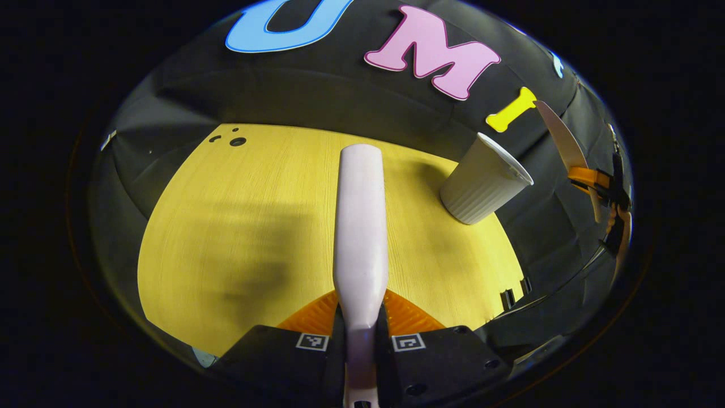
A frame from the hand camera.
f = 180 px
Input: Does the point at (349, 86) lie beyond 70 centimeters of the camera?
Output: Nope.
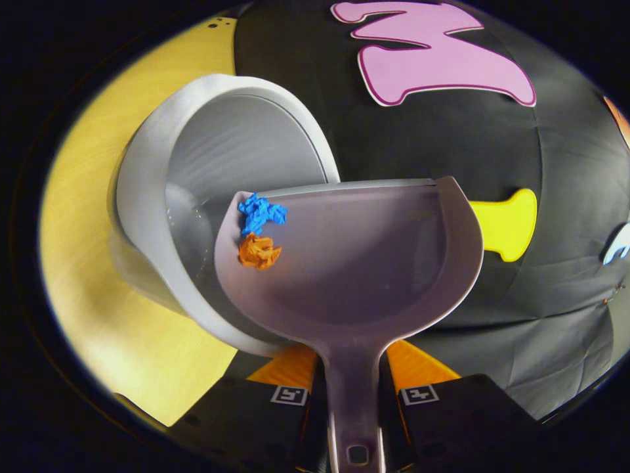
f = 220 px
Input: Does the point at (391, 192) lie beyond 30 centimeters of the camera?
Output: Nope.
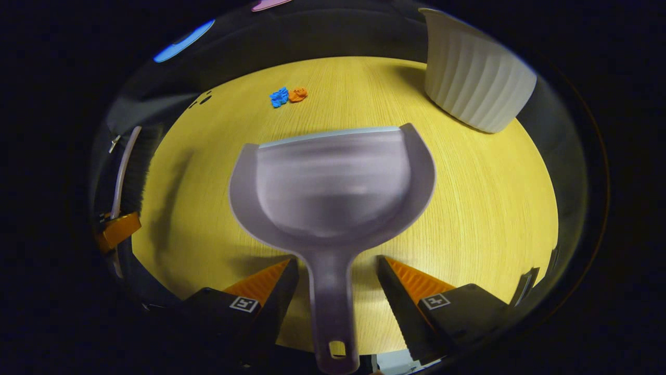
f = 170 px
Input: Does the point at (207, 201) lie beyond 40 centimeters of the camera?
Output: Nope.
